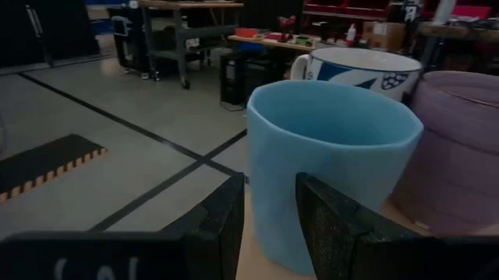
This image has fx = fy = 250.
In which lateral direction, left or right, does the lilac mug @ x=460, y=155 sit relative to the gripper?
=> Right
find the forward offset of the lilac mug @ x=460, y=155 from the fingertips along the tool axis
=> 43mm
